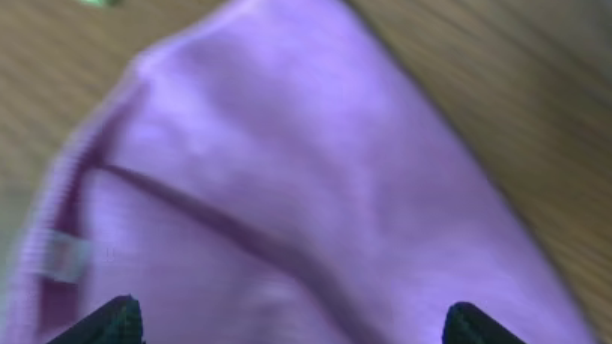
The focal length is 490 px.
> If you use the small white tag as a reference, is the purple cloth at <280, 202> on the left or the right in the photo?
right
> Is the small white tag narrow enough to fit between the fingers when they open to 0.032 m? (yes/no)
yes
